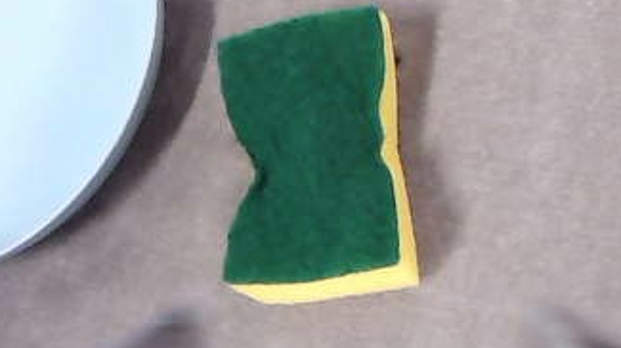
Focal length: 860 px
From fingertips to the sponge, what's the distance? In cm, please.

Approximately 16.3 cm

